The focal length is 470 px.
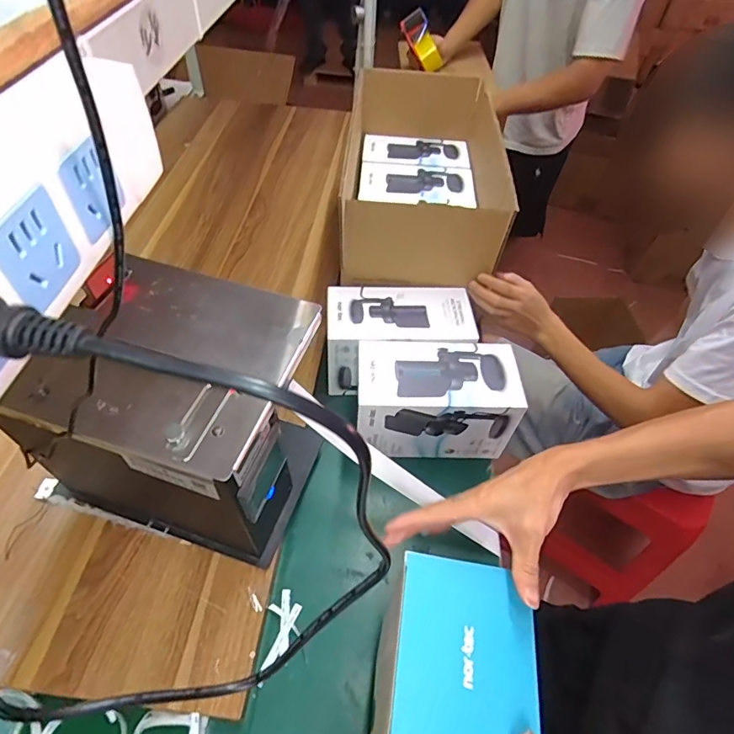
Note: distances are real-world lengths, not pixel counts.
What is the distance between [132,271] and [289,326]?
198 millimetres

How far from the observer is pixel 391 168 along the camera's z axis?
0.961 meters

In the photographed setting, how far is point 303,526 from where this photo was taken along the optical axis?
0.676m

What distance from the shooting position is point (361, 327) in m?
0.710

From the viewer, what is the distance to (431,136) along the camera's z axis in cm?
104.5

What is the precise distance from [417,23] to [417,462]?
1.052 m

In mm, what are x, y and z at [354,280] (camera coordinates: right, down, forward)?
(-20, -143, 776)

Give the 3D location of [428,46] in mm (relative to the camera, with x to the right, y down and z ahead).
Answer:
(146, -769, 1125)

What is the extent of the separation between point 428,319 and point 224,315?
35.3 cm

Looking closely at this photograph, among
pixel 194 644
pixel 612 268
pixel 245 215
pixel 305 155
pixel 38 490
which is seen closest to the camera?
pixel 194 644

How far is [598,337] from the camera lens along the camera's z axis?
1.625 m

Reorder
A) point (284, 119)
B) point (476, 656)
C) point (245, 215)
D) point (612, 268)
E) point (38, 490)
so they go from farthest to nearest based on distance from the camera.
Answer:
point (612, 268) → point (284, 119) → point (245, 215) → point (38, 490) → point (476, 656)

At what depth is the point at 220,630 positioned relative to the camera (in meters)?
0.565

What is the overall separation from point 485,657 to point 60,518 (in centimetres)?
56.7

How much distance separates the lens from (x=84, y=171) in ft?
0.582

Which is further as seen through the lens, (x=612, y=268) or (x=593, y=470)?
(x=612, y=268)

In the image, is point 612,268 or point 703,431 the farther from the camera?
point 612,268

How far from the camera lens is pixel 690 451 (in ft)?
1.277

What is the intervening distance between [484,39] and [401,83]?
542 millimetres

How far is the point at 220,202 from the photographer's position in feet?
3.475

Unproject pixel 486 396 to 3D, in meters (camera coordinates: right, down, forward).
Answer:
(0.164, 0.040, 0.645)

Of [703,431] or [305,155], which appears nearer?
[703,431]

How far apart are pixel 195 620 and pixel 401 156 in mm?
907
